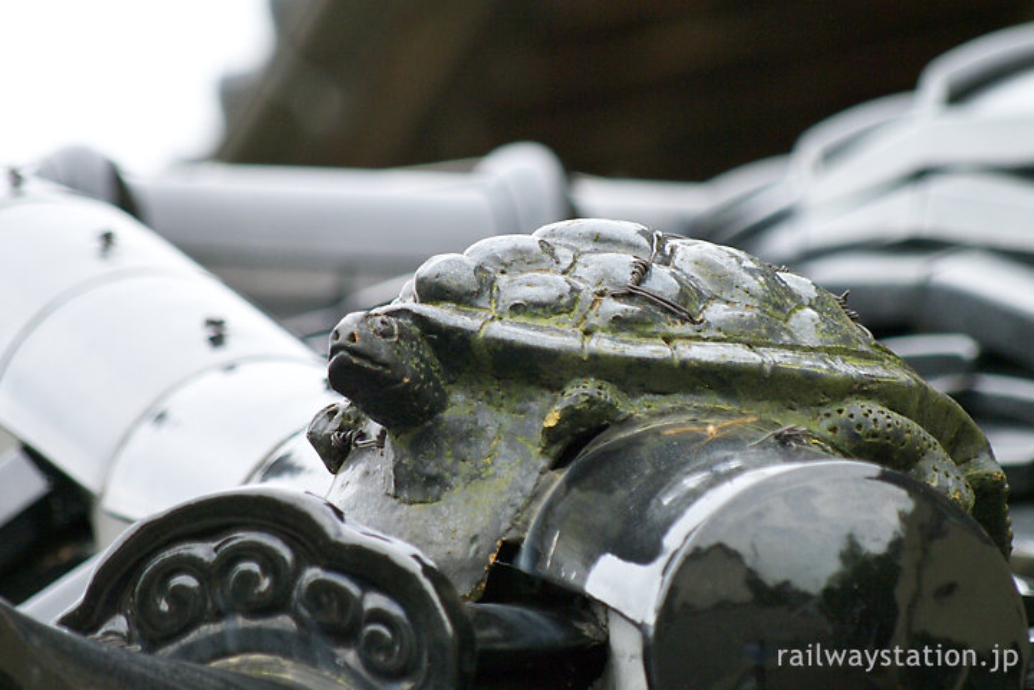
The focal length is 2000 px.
distance camera pixel (470, 424)
The camera is 829 millimetres from pixel (470, 424).
So how far away from us is the turtle roof ornament in this picture?
Its depth is about 825 millimetres.
Which one's further back, pixel (723, 283) or pixel (273, 552)?
It's pixel (723, 283).
depth of pixel (563, 361)
Looks like 825 millimetres.
Pixel (273, 552) to the turtle roof ornament at (609, 362), how far?
It's about 167 millimetres.
